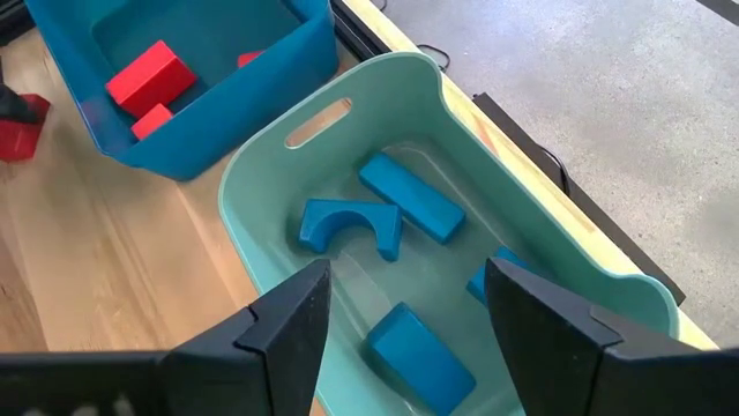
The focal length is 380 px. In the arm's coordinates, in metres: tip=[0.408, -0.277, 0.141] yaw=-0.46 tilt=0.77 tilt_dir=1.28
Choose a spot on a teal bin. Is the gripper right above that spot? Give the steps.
Teal bin: pixel (266, 173)
Going straight down, the gripper lands at: (429, 324)
Error right in the image ≈ -0.093 m
Error up in the image ≈ 0.084 m
Image right, in the arm's axes = (cos(yaw), sin(yaw)) = (cos(-0.46), sin(-0.46)) = (0.896, -0.444)
Image up, in the arm's axes = (-sin(yaw), cos(yaw)) = (0.444, 0.896)
Move = error right × image right + error up × image up = -0.093 × (0.896, -0.444) + 0.084 × (0.444, 0.896) = (-0.046, 0.117) m
New position = tip + move = (0.408, -0.277) + (-0.046, 0.117) = (0.362, -0.160) m
Length of the move = √((-0.046)² + 0.117²) = 0.126 m
Lined up (within 0.02 m)? 0.126 ≥ 0.02, so no
